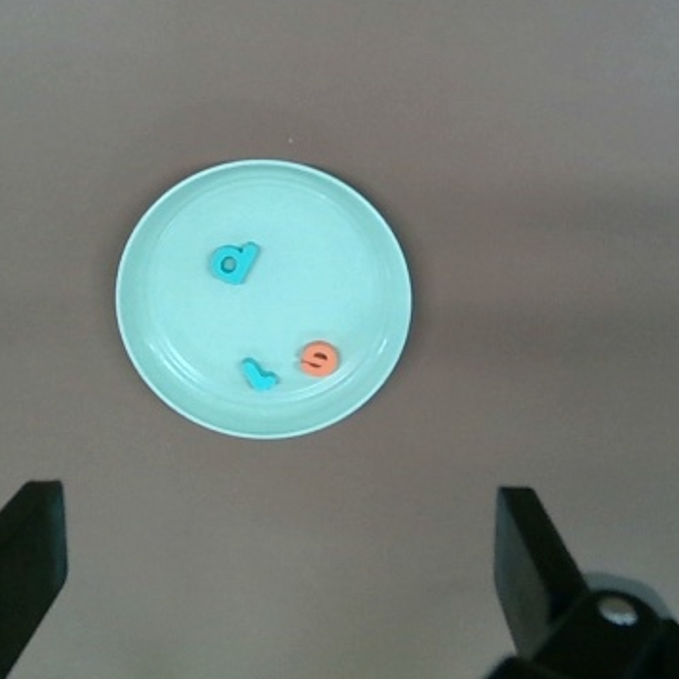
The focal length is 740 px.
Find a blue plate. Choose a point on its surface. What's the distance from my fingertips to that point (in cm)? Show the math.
Where the fingertips would meet: pixel (287, 502), depth ≈ 16.4 cm
Blue plate: pixel (261, 284), depth ≈ 51.4 cm
Ahead = object depth - fingertip depth = 51.4 - 16.4 = 35.0 cm
Right of the fingertips ≈ -4.1 cm
Down from the fingertips ≈ -2.5 cm
Straight-line distance = sqrt(ahead^2 + right^2 + down^2) = sqrt(35.0^2 + (-4.1)^2 + (-2.5)^2) = 35.3 cm
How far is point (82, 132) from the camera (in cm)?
48.7
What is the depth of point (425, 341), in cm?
53.0
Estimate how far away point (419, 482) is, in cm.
56.1
